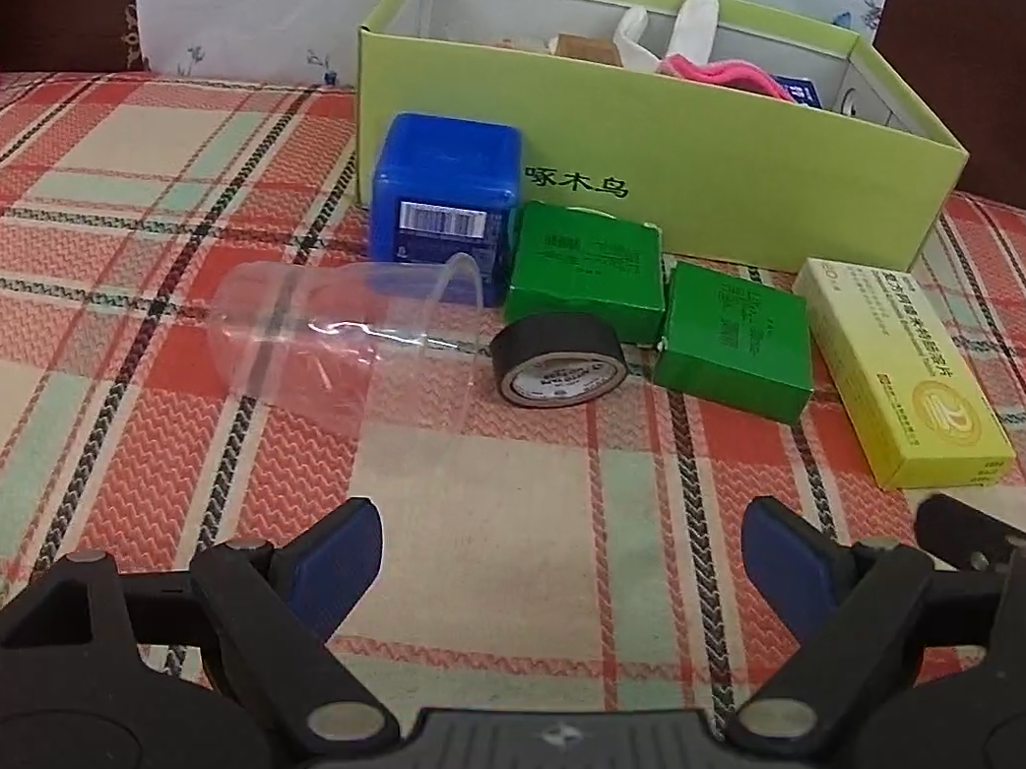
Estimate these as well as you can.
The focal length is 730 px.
1. Which way, left or right, should you tell someone standing behind the camera and facing the same way to turn so the lime-green cardboard box seen at column 758, row 180 is straight ahead?
right
2. Would the test x > width / 2 evaluate to true for the lime-green cardboard box seen at column 758, row 180?
yes
